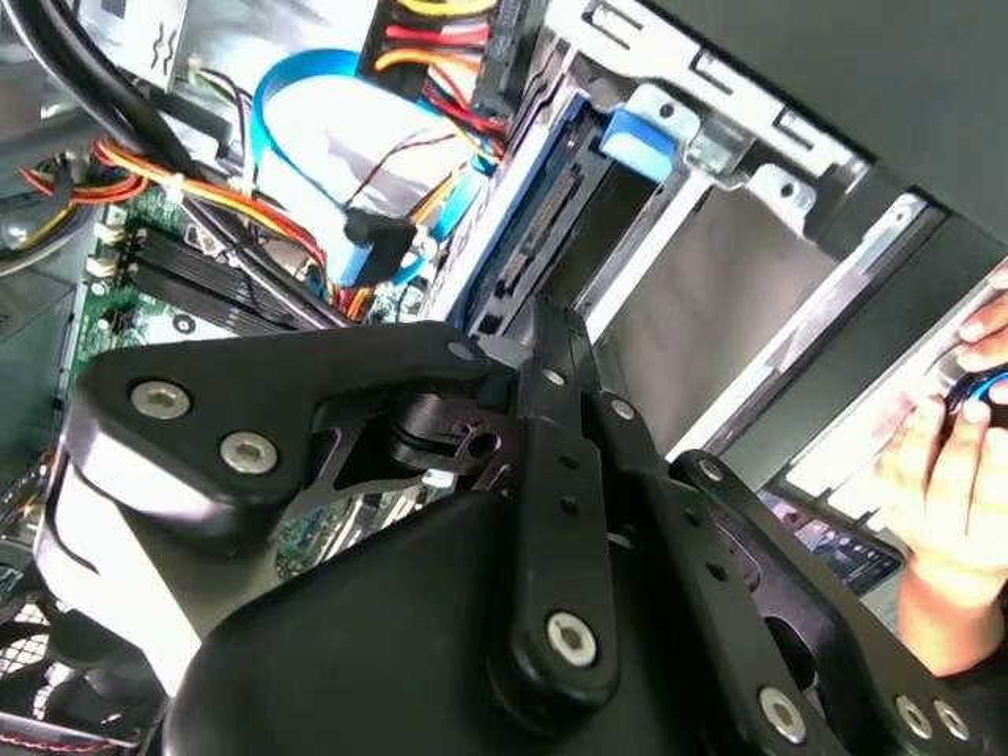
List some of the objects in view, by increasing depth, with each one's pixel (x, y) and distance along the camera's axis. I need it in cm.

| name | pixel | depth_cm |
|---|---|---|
| multicolored wire bundle | [448, 38] | 12.2 |
| blue flat cable | [306, 65] | 15.7 |
| thick black cable | [55, 38] | 16.6 |
| blue flat cable | [470, 186] | 22.2 |
| multicolored wire bundle | [273, 218] | 22.2 |
| blue flat cable | [408, 274] | 26.0 |
| multicolored wire bundle | [131, 186] | 26.3 |
| green circuit board | [153, 207] | 29.8 |
| green circuit board | [120, 317] | 32.3 |

